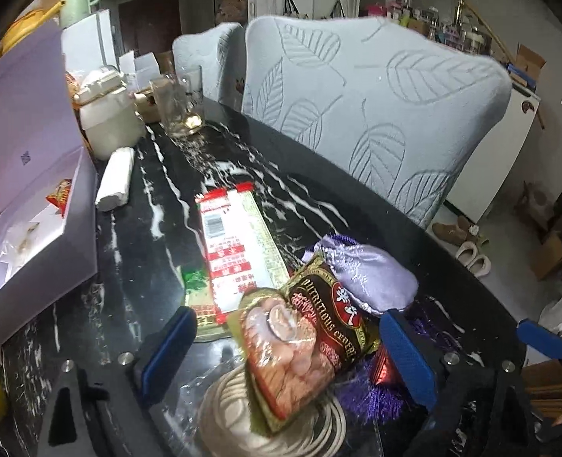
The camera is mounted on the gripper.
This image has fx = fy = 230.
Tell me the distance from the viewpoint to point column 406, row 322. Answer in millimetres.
The depth is 86 millimetres.
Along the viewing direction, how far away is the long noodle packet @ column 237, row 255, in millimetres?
Somewhere near 169 millimetres.
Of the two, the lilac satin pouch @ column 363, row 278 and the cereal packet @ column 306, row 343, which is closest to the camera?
I'd say the cereal packet.
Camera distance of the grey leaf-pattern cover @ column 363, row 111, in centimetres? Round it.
28 centimetres from the camera.
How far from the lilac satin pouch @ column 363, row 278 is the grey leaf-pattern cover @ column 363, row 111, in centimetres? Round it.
It comes to 25 centimetres.
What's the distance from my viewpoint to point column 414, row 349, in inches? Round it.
Around 3 inches.
